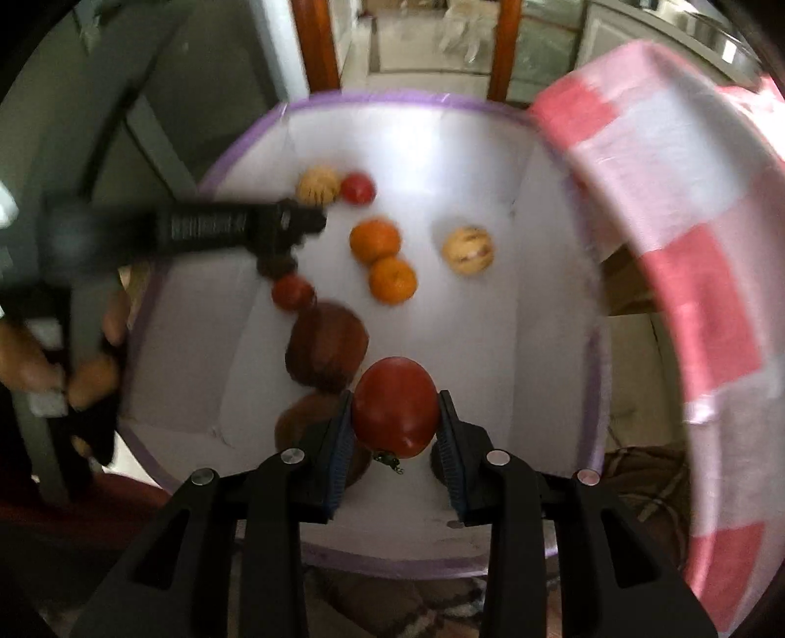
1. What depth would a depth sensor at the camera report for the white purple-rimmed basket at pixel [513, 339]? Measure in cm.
24.1
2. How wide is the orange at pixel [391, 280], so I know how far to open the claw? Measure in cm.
3.8
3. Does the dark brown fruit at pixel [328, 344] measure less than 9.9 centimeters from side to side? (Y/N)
Y
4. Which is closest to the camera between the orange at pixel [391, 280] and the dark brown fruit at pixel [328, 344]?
dark brown fruit
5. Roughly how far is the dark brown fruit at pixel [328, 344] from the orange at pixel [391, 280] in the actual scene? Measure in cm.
7.3
